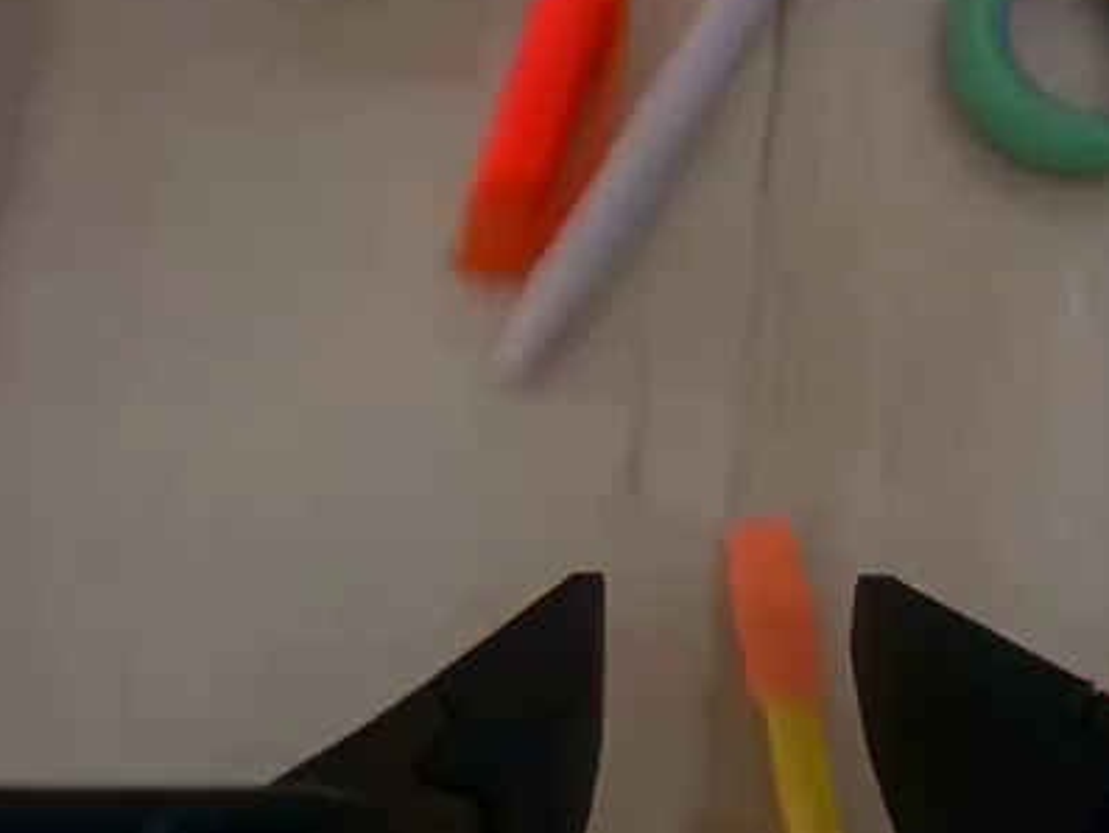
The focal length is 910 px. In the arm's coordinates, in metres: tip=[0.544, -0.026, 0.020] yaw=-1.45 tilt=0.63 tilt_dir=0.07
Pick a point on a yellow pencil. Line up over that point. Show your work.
Yellow pencil: at (791, 742)
Spot straight below the gripper: (730, 640)
Error right in the picture ≈ 0.008 m
Error up in the picture ≈ -0.013 m
Picture right, in the arm's axes = (cos(yaw), sin(yaw)) = (cos(-1.45), sin(-1.45)) = (0.121, -0.993)
Picture up, in the arm's axes = (-sin(yaw), cos(yaw)) = (0.993, 0.121)
Move = error right × picture right + error up × picture up = 0.008 × (0.121, -0.993) + (-0.013) × (0.993, 0.121) = (-0.012, -0.010) m
New position = tip + move = (0.544, -0.026) + (-0.012, -0.010) = (0.532, -0.036) m
Distance to move = √((-0.012)² + (-0.010)²) = 0.016 m
Lined up already (within 0.02 m)? 0.016 < 0.02, so yes
